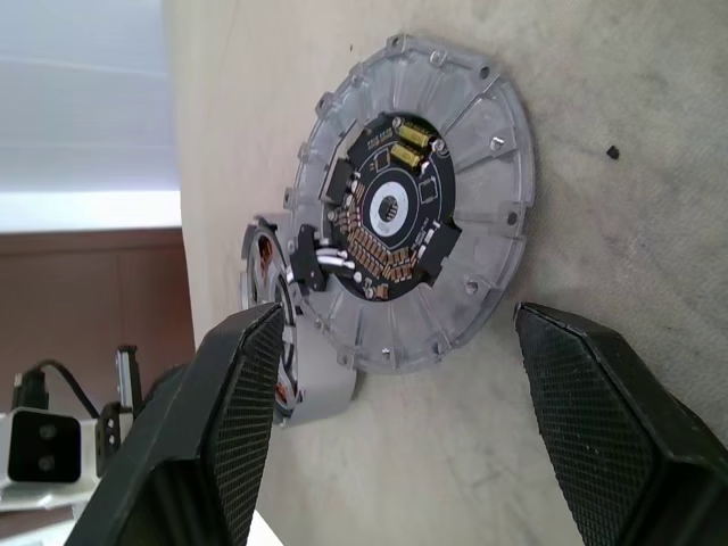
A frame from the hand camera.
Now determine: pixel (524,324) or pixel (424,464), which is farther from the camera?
Pixel (424,464).
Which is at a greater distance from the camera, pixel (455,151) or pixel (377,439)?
Pixel (377,439).
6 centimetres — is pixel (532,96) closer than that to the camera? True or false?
False.
